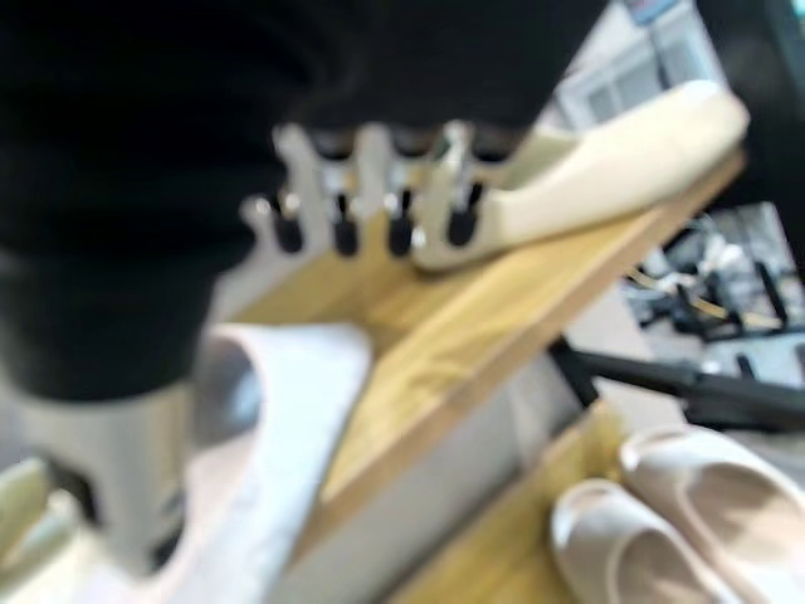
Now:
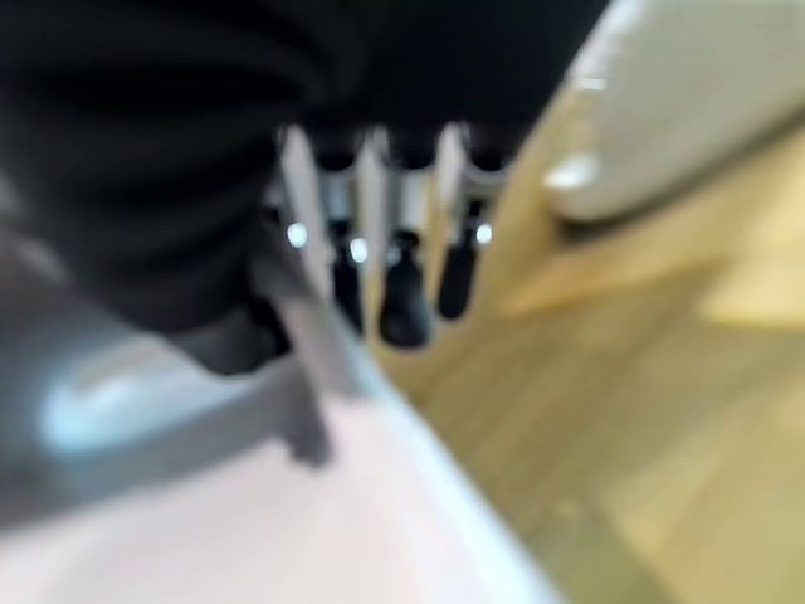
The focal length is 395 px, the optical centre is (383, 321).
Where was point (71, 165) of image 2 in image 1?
on the gripper
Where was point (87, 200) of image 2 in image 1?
on the gripper
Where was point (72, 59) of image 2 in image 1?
on the gripper
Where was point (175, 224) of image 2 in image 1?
on the gripper
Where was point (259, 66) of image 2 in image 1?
on the gripper
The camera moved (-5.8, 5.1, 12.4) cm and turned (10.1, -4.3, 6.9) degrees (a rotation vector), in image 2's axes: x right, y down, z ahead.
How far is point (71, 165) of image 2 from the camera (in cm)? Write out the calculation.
In image 1: it moves with the camera, so can't triangulate
Depth by eye: about 4.6 cm
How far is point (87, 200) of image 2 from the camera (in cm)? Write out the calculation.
In image 1: it moves with the camera, so can't triangulate
Depth by eye: about 4.9 cm
